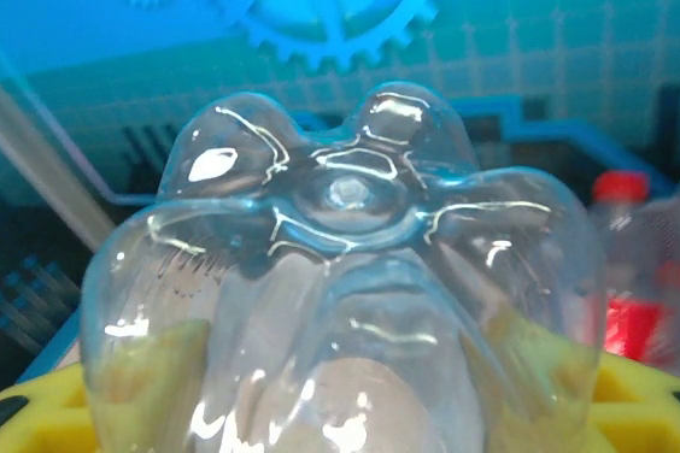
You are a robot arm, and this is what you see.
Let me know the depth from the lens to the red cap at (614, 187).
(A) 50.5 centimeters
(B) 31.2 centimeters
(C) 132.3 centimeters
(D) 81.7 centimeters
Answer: B
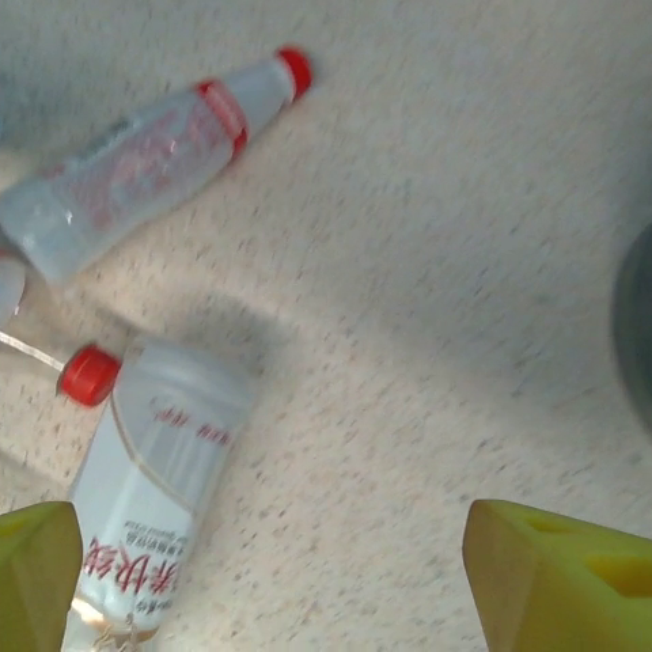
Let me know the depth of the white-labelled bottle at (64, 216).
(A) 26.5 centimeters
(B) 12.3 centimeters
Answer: A
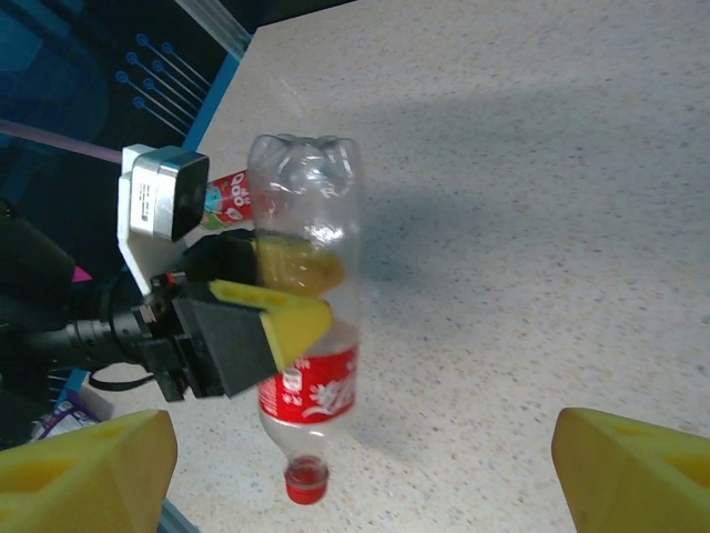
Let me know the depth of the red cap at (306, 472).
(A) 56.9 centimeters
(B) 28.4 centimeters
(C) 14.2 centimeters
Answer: B
